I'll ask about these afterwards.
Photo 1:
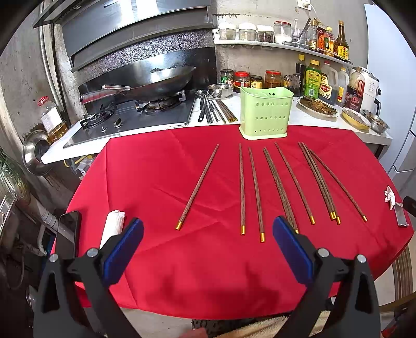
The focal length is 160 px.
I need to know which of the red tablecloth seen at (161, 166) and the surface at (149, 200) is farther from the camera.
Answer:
red tablecloth seen at (161, 166)
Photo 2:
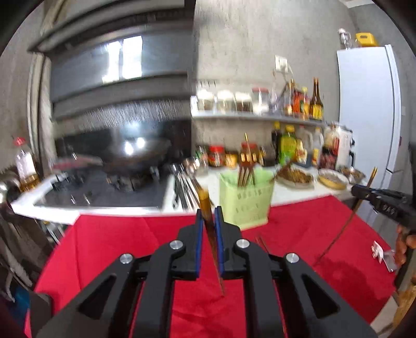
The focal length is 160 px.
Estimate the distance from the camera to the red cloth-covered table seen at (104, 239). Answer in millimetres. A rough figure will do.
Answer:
345
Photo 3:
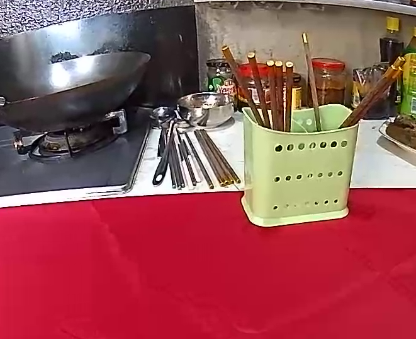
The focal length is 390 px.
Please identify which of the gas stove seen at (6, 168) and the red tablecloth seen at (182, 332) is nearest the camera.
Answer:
red tablecloth
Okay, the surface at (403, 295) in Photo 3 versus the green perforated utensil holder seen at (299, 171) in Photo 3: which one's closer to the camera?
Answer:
surface at (403, 295) in Photo 3
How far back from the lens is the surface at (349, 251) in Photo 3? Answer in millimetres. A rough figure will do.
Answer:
444
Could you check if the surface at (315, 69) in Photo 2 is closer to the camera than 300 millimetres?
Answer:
no
